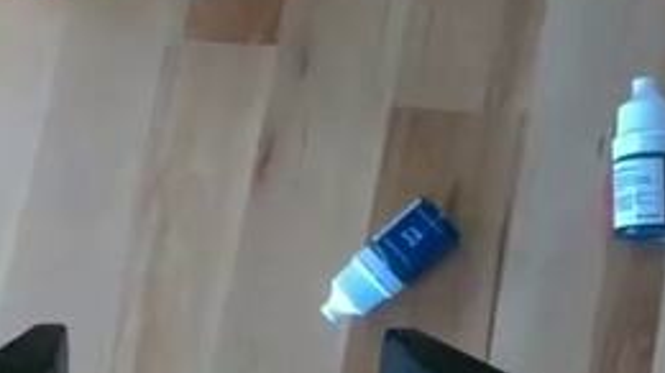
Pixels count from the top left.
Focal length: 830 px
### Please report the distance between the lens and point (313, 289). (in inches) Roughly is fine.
Roughly 11in.

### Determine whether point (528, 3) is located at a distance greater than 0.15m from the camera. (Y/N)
Y

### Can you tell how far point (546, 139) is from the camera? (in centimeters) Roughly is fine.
Roughly 29cm from the viewpoint.

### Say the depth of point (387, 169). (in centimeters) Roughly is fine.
That's 29cm.

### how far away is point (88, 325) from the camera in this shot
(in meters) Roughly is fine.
Maybe 0.30m.

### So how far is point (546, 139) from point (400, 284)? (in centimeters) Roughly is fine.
Best guess: 7cm.

